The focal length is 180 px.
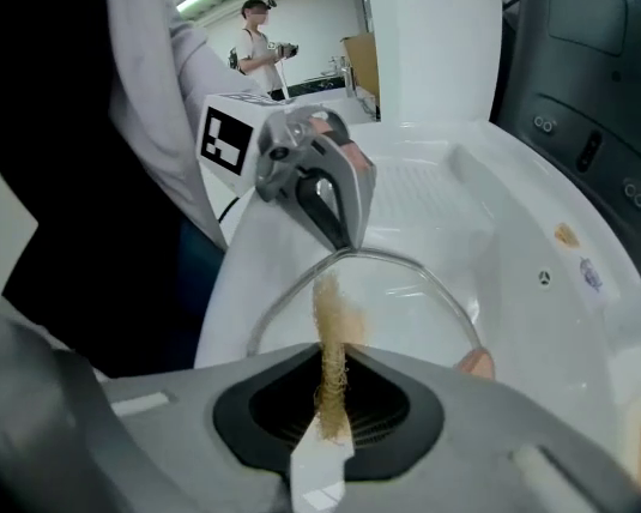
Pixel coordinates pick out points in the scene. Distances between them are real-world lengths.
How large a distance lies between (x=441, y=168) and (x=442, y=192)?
8.0 centimetres

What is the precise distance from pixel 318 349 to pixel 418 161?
37.7 centimetres

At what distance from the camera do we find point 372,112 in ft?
1.815

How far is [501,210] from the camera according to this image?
186mm

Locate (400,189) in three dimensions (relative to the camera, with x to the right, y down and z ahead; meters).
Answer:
(0.132, -0.111, 0.271)

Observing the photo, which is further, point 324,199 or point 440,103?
point 440,103

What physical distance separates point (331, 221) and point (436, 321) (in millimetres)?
219

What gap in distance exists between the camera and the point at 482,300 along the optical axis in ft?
0.715

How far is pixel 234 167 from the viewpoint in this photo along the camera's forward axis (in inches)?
5.98

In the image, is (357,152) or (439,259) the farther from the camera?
(439,259)

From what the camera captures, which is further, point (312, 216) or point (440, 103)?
point (440, 103)

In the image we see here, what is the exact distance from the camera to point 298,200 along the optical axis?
0.184 m

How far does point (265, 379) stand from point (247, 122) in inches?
6.67

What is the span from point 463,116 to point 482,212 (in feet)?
0.890

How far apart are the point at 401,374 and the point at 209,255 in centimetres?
30.9

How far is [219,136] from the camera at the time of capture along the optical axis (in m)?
0.132

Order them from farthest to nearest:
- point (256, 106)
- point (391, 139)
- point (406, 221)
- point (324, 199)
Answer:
point (391, 139), point (406, 221), point (324, 199), point (256, 106)

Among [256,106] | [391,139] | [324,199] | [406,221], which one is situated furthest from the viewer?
[391,139]

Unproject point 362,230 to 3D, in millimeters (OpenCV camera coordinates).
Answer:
(41, -25, 171)

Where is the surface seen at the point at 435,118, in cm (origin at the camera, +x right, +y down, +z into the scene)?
(25.3, -31.3, 29.8)

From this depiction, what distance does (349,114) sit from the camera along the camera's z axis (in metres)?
0.565

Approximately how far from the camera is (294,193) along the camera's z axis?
0.182 metres

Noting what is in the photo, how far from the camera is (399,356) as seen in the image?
8.1cm
